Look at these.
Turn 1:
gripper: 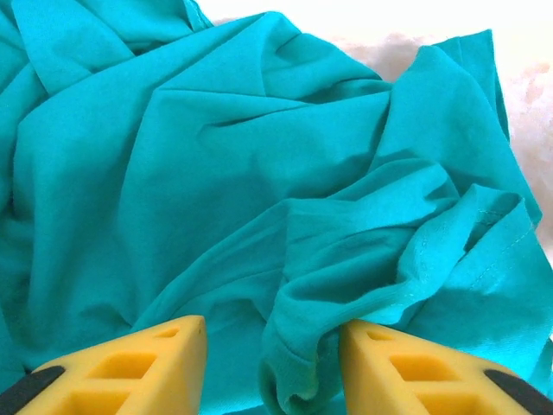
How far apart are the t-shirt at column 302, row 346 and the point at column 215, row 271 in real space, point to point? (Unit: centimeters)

7.0

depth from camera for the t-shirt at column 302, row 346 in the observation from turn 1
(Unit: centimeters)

8.4

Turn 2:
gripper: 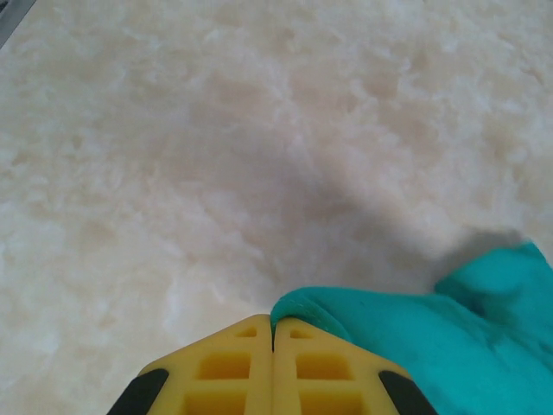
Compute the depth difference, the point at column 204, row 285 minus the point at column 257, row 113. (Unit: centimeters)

-4.5

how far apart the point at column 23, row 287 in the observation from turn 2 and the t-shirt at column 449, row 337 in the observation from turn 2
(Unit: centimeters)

32.8

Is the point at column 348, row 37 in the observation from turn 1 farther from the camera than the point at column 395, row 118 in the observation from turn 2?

No

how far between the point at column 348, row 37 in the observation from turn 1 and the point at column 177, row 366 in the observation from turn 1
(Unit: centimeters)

23.1

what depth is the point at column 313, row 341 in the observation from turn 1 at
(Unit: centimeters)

8.3

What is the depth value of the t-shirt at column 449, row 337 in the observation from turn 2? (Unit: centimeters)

25.0

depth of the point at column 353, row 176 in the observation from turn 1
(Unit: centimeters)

16.3

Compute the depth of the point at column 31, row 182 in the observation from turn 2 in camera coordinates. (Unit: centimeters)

28.4

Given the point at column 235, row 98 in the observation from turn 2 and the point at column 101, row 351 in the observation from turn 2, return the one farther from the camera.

point at column 235, row 98 in the observation from turn 2

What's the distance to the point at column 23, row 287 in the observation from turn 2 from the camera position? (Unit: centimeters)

26.2

